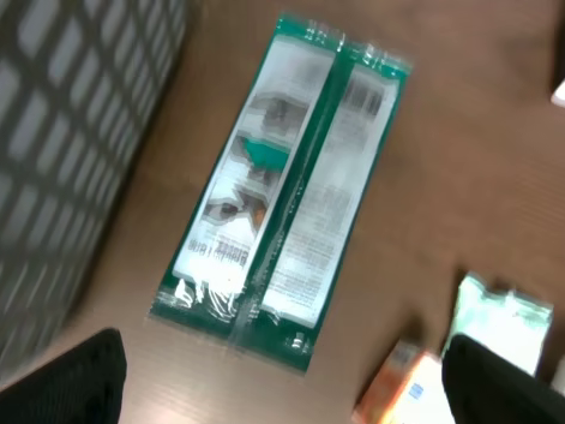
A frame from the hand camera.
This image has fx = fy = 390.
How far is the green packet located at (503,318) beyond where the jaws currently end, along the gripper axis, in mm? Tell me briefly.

185 mm more.

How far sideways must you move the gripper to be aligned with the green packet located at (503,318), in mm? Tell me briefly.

I'd say 181 mm right.

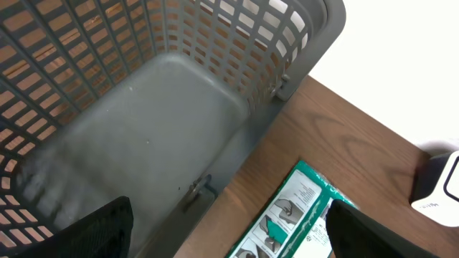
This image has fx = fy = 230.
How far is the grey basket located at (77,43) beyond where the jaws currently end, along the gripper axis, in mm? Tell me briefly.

264 mm more.

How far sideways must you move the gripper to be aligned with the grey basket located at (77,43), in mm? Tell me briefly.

I'd say 212 mm left.

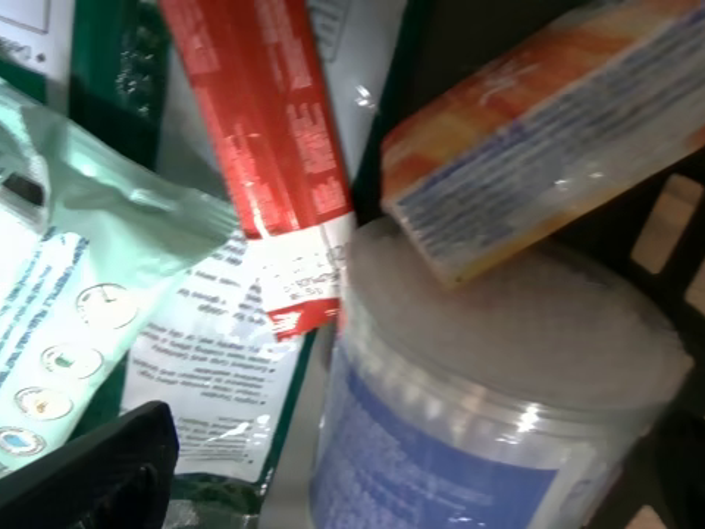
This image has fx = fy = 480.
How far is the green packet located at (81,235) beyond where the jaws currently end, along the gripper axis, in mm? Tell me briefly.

30 mm more.

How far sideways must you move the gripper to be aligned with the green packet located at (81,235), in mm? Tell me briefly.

I'd say 78 mm left.

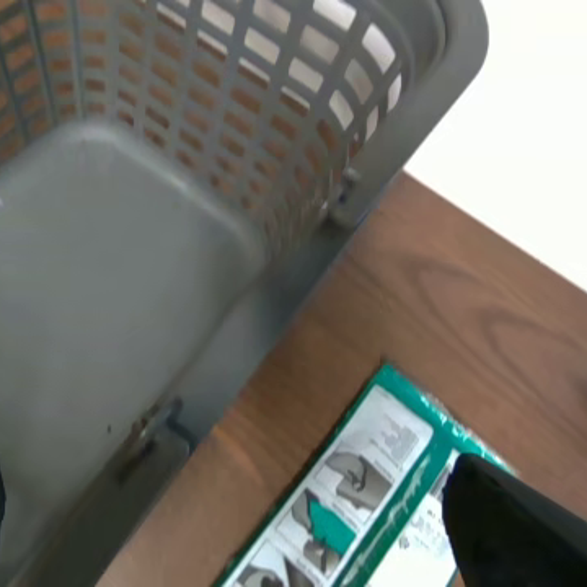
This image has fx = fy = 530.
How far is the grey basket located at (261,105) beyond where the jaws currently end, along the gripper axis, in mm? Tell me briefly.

320 mm more.

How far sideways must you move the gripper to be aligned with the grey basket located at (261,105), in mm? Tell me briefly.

I'd say 23 mm right.

